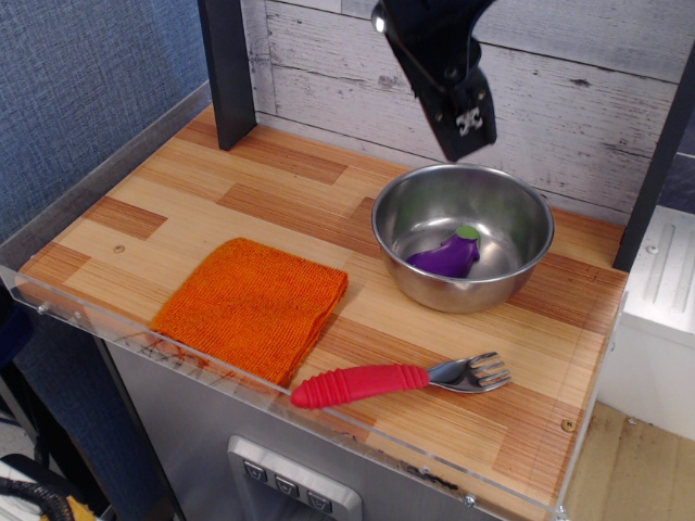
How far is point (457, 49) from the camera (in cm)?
27.7
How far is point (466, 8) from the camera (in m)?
0.28
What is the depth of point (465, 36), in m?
0.28
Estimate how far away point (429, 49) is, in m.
0.28
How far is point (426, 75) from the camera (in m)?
0.36
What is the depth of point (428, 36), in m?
0.29
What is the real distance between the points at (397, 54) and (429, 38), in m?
0.06
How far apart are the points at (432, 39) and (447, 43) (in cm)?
0.9
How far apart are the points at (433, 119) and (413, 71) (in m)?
0.07
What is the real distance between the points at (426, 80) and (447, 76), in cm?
9.5
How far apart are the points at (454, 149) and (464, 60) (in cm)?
5.2
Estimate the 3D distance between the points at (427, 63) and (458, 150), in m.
0.06
